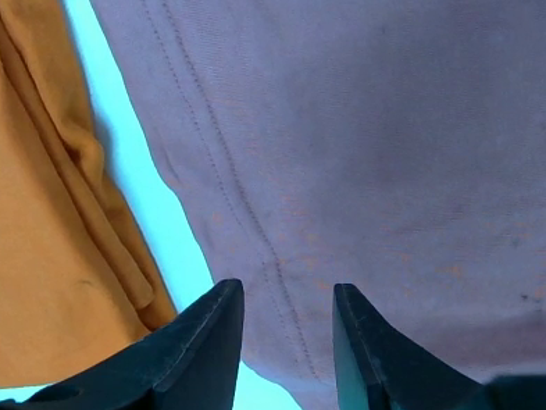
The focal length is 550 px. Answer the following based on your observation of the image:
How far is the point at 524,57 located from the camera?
153mm

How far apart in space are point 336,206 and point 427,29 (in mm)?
65

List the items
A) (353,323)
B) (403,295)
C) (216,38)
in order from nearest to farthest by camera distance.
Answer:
(353,323), (216,38), (403,295)

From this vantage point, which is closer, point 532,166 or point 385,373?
point 385,373

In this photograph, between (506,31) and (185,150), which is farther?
(185,150)

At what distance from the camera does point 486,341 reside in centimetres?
19.5

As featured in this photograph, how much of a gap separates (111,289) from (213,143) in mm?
65

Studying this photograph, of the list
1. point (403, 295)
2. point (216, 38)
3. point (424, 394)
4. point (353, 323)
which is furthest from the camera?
point (403, 295)

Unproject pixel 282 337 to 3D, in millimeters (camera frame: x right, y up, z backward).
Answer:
(4, -54, -222)

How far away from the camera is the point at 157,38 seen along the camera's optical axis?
182 millimetres

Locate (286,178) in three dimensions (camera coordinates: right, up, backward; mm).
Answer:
(5, 9, -191)

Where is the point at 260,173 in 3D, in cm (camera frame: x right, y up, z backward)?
(-0.4, 1.1, -19.3)

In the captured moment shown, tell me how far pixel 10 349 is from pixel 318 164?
15.5 centimetres

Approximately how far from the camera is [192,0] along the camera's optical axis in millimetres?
174

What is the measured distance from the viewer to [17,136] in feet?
0.59

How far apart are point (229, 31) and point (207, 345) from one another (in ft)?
0.35

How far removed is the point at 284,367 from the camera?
0.751 ft

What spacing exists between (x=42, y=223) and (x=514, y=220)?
15.9 centimetres

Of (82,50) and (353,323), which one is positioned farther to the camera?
(82,50)

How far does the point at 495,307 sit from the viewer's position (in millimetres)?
189

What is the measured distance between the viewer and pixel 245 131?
0.19 meters

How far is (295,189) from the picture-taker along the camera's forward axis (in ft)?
0.63
